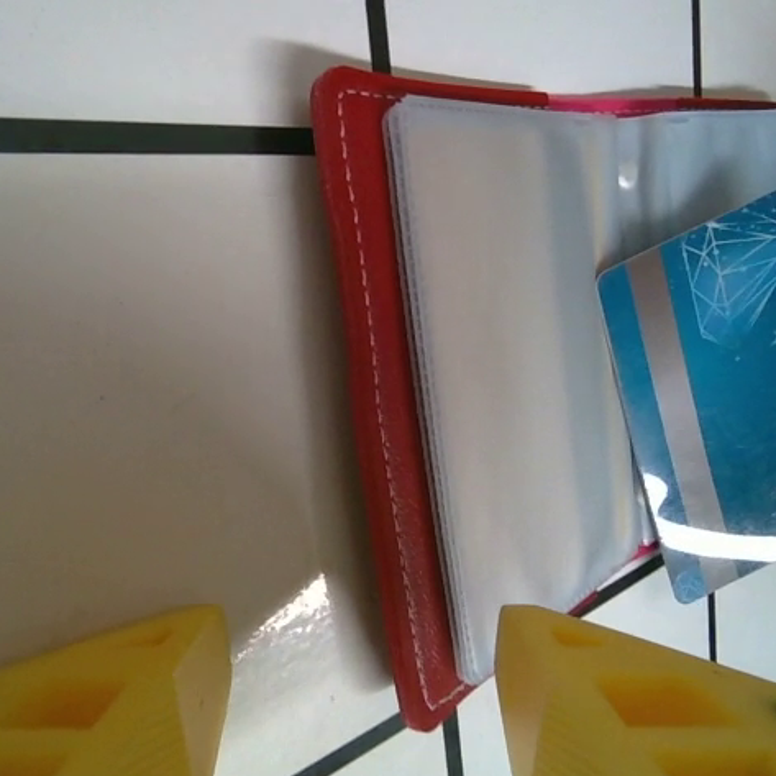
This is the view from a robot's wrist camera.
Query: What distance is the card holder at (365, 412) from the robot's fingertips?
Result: 3.2 cm
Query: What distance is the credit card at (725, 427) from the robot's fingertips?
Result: 10.2 cm
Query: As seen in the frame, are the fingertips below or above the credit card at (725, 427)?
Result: below
